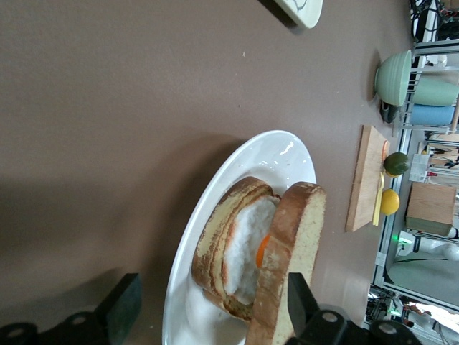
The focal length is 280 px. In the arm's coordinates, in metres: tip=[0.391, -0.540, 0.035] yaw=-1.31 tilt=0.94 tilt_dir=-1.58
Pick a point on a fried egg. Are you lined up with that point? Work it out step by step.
Fried egg: pixel (247, 240)
Spot straight below the gripper: (166, 256)
Gap right in the image ≈ 0.043 m
Gap up in the image ≈ 0.005 m
Image right, in the arm's axes = (cos(yaw), sin(yaw)) = (cos(-1.31), sin(-1.31)) = (0.258, -0.966)
Image up, in the arm's axes = (-sin(yaw), cos(yaw)) = (0.966, 0.258)
Move = gap right × image right + gap up × image up = 0.043 × (0.258, -0.966) + 0.005 × (0.966, 0.258) = (0.016, -0.040) m
New position = tip + move = (0.391, -0.540) + (0.016, -0.040) = (0.407, -0.580) m
Length of the move = √(0.016² + (-0.040)²) = 0.043 m
Lined up (within 0.02 m)? 0.043 ≥ 0.02, so no
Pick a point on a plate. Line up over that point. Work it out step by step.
Plate: pixel (275, 154)
Spot straight below the gripper: (166, 256)
Gap right in the image ≈ 0.103 m
Gap up in the image ≈ 0.054 m
Image right, in the arm's axes = (cos(yaw), sin(yaw)) = (cos(-1.31), sin(-1.31)) = (0.258, -0.966)
Image up, in the arm's axes = (-sin(yaw), cos(yaw)) = (0.966, 0.258)
Move = gap right × image right + gap up × image up = 0.103 × (0.258, -0.966) + 0.054 × (0.966, 0.258) = (0.079, -0.086) m
New position = tip + move = (0.391, -0.540) + (0.079, -0.086) = (0.470, -0.626) m
Length of the move = √(0.079² + (-0.086)²) = 0.117 m
Lined up before the move (within 0.02 m)? 0.117 ≥ 0.02, so no
